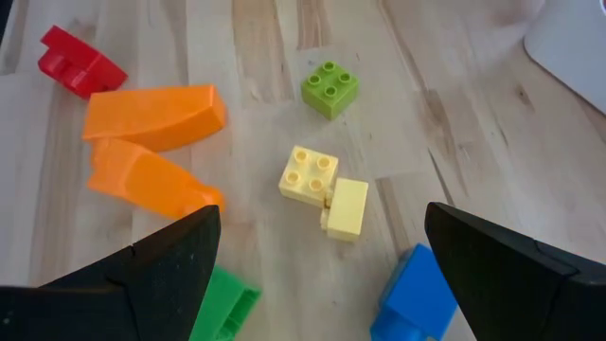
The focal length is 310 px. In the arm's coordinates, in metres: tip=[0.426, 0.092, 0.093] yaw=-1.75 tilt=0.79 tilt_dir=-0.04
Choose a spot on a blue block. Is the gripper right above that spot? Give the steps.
Blue block: pixel (413, 296)
Spot straight below the gripper: (340, 259)
Gap right in the picture ~ 0.038 m
Gap up in the picture ~ -0.023 m
Picture right, in the arm's axes = (cos(yaw), sin(yaw)) = (cos(-1.75), sin(-1.75)) = (-0.178, -0.984)
Picture up, in the arm's axes = (-sin(yaw), cos(yaw)) = (0.984, -0.178)
Move = gap right * picture right + gap up * picture up = 0.038 * (-0.178, -0.984) + (-0.023) * (0.984, -0.178) = (-0.029, -0.033) m
Target = tip + move = (0.426, 0.092) + (-0.029, -0.033) = (0.397, 0.059) m
Distance to move = sqrt((-0.029)**2 + (-0.033)**2) = 0.044 m
Lined up (within 0.02 m)? 0.044 >= 0.02, so no
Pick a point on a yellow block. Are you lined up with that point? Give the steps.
Yellow block: pixel (322, 192)
Spot straight below the gripper: (340, 259)
Gap right in the picture ~ -0.008 m
Gap up in the picture ~ 0.039 m
Picture right, in the arm's axes = (cos(yaw), sin(yaw)) = (cos(-1.75), sin(-1.75)) = (-0.178, -0.984)
Picture up, in the arm's axes = (-sin(yaw), cos(yaw)) = (0.984, -0.178)
Move = gap right * picture right + gap up * picture up = -0.008 * (-0.178, -0.984) + 0.039 * (0.984, -0.178) = (0.040, 0.001) m
Target = tip + move = (0.426, 0.092) + (0.040, 0.001) = (0.466, 0.093) m
Distance to move = sqrt(0.040**2 + 0.001**2) = 0.040 m
Lined up (within 0.02 m)? 0.040 >= 0.02, so no
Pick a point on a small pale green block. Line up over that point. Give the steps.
Small pale green block: pixel (329, 89)
Spot straight below the gripper: (340, 259)
Gap right in the picture ~ -0.001 m
Gap up in the picture ~ 0.118 m
Picture right, in the arm's axes = (cos(yaw), sin(yaw)) = (cos(-1.75), sin(-1.75)) = (-0.178, -0.984)
Picture up, in the arm's axes = (-sin(yaw), cos(yaw)) = (0.984, -0.178)
Move = gap right * picture right + gap up * picture up = -0.001 * (-0.178, -0.984) + 0.118 * (0.984, -0.178) = (0.116, -0.020) m
Target = tip + move = (0.426, 0.092) + (0.116, -0.020) = (0.542, 0.072) m
Distance to move = sqrt(0.116**2 + (-0.020)**2) = 0.118 m
Lined up already (within 0.02 m)? 0.118 >= 0.02, so no
